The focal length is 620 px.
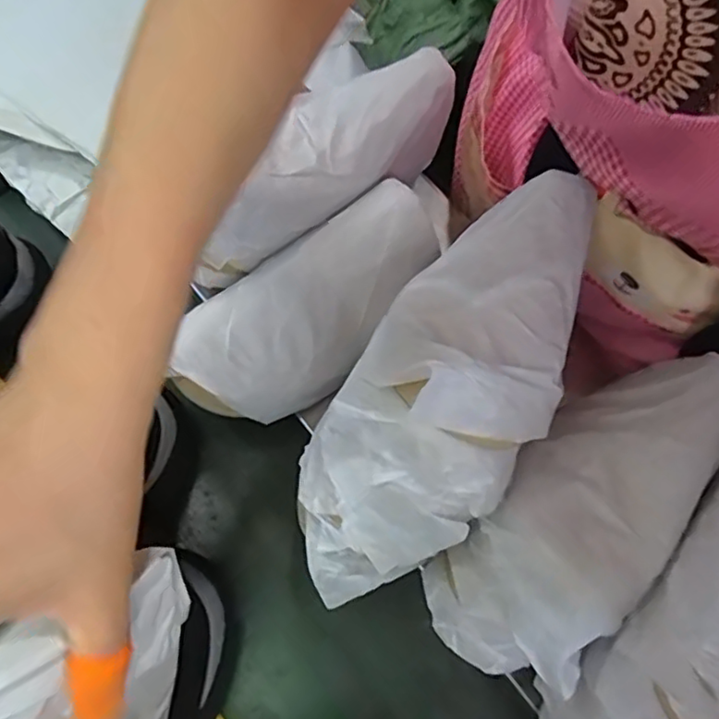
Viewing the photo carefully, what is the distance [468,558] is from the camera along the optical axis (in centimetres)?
33.9

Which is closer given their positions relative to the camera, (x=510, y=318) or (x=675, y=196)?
(x=675, y=196)

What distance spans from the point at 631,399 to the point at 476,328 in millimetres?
145

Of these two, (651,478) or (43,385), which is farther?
(651,478)

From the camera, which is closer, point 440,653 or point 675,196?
point 675,196

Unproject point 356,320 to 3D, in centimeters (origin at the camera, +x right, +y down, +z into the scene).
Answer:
(-0.2, -2.8, 44.3)

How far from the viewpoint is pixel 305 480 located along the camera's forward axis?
380mm

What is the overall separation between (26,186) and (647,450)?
1.638ft

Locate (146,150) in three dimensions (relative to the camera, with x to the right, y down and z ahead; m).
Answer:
(-0.079, -0.078, 0.230)

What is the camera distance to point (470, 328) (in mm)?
321

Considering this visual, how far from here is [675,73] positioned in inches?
8.62

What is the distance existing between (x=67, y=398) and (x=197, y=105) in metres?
0.119

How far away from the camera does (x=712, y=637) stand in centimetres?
27.0

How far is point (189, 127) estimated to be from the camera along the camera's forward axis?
234mm

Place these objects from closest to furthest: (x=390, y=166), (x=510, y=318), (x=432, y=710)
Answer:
1. (x=510, y=318)
2. (x=432, y=710)
3. (x=390, y=166)

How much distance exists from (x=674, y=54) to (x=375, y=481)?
0.727 feet

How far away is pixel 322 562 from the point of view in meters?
0.347

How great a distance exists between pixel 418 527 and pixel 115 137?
0.228m

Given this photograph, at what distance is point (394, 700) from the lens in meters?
0.412

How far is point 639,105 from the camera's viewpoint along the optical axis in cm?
24.6

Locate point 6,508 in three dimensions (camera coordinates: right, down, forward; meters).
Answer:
(-0.119, 0.050, 0.208)

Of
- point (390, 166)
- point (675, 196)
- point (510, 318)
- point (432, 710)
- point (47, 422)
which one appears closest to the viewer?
point (47, 422)
